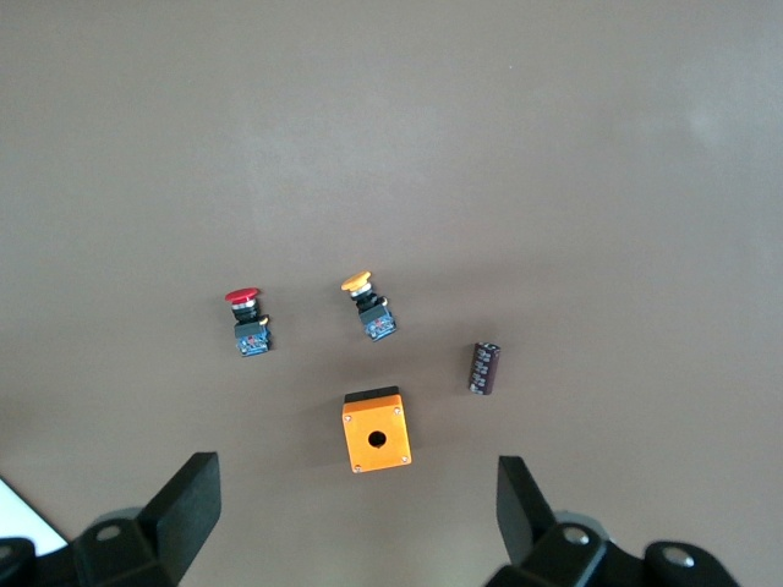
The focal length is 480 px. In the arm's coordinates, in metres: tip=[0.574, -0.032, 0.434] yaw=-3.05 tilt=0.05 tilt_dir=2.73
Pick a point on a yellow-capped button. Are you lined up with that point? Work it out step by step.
Yellow-capped button: at (370, 305)
Where the gripper would land: (366, 295)
Gap right in the picture ≈ 0.004 m
Gap up in the picture ≈ -0.011 m
Picture right, in the arm's axes = (cos(yaw), sin(yaw)) = (cos(-3.05), sin(-3.05)) = (-0.996, -0.091)
Picture up, in the arm's axes = (-sin(yaw), cos(yaw)) = (0.091, -0.996)
Move = gap right × picture right + gap up × picture up = 0.004 × (-0.996, -0.091) + (-0.011) × (0.091, -0.996) = (-0.005, 0.011) m
New position = tip + move = (0.574, -0.032) + (-0.005, 0.011) = (0.569, -0.021) m
Distance to move = √((-0.005)² + 0.011²) = 0.012 m
Lined up (within 0.02 m)? 0.012 < 0.02, so yes
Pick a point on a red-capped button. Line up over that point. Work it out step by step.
Red-capped button: at (245, 321)
Where the gripper would land: (366, 295)
Gap right in the picture ≈ -0.147 m
Gap up in the picture ≈ -0.027 m
Picture right, in the arm's axes = (cos(yaw), sin(yaw)) = (cos(-3.05), sin(-3.05)) = (-0.996, -0.091)
Picture up, in the arm's axes = (-sin(yaw), cos(yaw)) = (0.091, -0.996)
Move = gap right × picture right + gap up × picture up = -0.147 × (-0.996, -0.091) + (-0.027) × (0.091, -0.996) = (0.144, 0.040) m
New position = tip + move = (0.574, -0.032) + (0.144, 0.040) = (0.718, 0.008) m
Distance to move = √(0.144² + 0.040²) = 0.149 m
Lined up before moving (within 0.02 m)? 0.149 ≥ 0.02, so no
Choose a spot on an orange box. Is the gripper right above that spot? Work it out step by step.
Orange box: at (376, 432)
Where the gripper would land: (366, 295)
Gap right in the picture ≈ 0.009 m
Gap up in the picture ≈ -0.164 m
Picture right, in the arm's axes = (cos(yaw), sin(yaw)) = (cos(-3.05), sin(-3.05)) = (-0.996, -0.091)
Picture up, in the arm's axes = (-sin(yaw), cos(yaw)) = (0.091, -0.996)
Move = gap right × picture right + gap up × picture up = 0.009 × (-0.996, -0.091) + (-0.164) × (0.091, -0.996) = (-0.024, 0.163) m
New position = tip + move = (0.574, -0.032) + (-0.024, 0.163) = (0.550, 0.131) m
Distance to move = √((-0.024)² + 0.163²) = 0.165 m
Lined up (within 0.02 m)? 0.165 ≥ 0.02, so no
